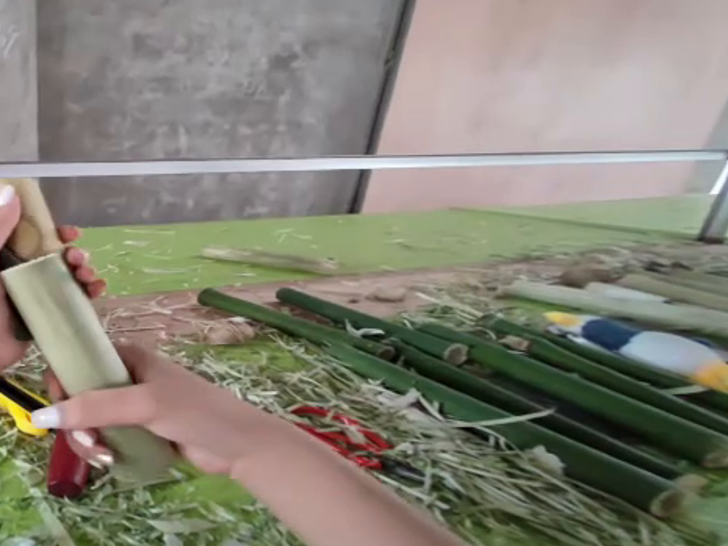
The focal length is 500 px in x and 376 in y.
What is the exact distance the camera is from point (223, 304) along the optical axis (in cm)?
76.2

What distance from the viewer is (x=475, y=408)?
1.835 feet

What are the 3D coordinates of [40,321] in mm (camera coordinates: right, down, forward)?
(-137, 34, 215)

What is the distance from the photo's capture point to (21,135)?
4.617ft

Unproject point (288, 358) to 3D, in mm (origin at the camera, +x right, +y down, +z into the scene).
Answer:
(-69, 130, 636)

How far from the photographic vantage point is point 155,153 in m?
2.380

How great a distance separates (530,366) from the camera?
0.698 meters

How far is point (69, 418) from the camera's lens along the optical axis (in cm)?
21.1

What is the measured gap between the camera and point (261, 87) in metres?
2.753

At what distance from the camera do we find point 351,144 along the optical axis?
3.371 m

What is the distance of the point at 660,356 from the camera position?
77.2 centimetres

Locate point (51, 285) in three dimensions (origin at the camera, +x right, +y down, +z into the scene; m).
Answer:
(-0.132, 0.010, 0.217)
